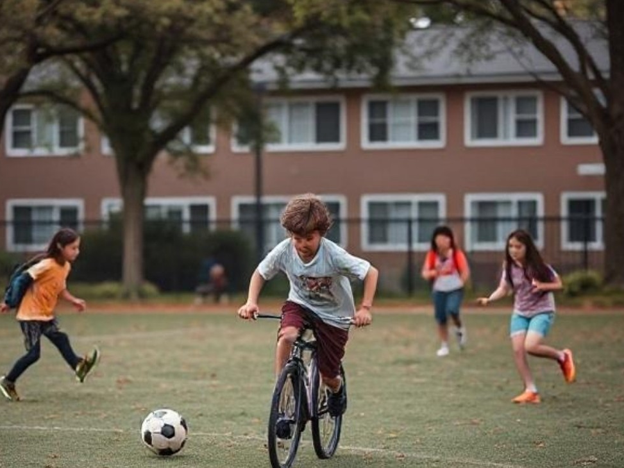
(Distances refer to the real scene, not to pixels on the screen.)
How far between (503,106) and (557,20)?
16759 mm

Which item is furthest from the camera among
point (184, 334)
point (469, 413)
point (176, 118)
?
point (176, 118)

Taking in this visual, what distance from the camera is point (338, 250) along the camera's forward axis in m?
10.1

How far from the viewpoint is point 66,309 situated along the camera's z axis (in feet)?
114

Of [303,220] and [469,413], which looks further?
[469,413]

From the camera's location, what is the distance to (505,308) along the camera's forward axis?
33.5 meters

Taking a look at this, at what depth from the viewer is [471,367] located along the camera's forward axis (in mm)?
18449

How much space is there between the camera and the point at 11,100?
121 feet

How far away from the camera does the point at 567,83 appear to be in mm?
31405

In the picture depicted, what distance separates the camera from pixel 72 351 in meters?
14.9

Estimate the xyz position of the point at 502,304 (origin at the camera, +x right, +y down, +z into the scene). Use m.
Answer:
(4.29, 1.58, 34.71)

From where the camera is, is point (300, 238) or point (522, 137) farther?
point (522, 137)

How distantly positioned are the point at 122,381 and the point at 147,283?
76.7 ft

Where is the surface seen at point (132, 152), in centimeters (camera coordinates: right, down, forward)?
(-440, -200, 3763)

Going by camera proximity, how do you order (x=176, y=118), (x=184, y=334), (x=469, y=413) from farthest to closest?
(x=176, y=118) → (x=184, y=334) → (x=469, y=413)

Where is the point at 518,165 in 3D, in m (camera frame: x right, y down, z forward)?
(6.33, -2.10, 47.22)

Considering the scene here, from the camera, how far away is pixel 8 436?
11690 millimetres

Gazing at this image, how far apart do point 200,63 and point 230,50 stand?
4.20 m

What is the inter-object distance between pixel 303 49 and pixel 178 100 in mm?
3485

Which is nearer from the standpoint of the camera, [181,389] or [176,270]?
[181,389]

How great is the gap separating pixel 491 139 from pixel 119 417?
3536 cm

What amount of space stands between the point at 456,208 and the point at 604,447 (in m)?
36.7

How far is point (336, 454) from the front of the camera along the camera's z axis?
10.8 m
